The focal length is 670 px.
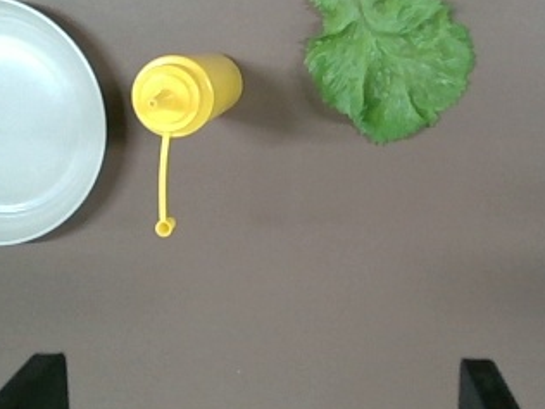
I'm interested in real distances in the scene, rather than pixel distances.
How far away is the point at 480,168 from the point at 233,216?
199mm

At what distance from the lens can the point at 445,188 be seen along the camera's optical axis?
518mm

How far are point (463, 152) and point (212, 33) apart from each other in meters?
0.215

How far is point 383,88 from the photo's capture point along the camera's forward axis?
1.625 ft

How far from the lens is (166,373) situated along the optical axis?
0.590 metres

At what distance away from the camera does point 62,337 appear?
0.594m

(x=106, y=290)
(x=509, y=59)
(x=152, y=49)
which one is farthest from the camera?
(x=106, y=290)

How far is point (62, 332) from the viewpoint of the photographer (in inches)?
23.34

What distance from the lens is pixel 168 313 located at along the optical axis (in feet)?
1.888

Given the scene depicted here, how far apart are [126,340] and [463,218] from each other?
0.298m

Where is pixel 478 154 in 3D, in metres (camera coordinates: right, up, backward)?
(0.160, 0.039, -0.508)

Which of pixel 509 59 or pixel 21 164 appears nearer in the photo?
pixel 509 59

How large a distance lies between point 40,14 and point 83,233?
18.1 centimetres

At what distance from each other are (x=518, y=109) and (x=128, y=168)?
0.311m

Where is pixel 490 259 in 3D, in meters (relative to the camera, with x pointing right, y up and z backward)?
(0.173, -0.043, -0.527)

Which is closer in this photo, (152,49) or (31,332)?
(152,49)

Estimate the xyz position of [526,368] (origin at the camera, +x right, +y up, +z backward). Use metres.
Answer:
(0.207, -0.132, -0.546)

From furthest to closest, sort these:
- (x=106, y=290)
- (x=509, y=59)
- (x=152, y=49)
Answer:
1. (x=106, y=290)
2. (x=152, y=49)
3. (x=509, y=59)

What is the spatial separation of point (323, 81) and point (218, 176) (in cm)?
11.6

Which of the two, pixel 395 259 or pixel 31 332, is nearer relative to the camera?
pixel 395 259

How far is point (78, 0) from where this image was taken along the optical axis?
0.519 m

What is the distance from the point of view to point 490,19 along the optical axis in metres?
0.481

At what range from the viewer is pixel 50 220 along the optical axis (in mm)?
543
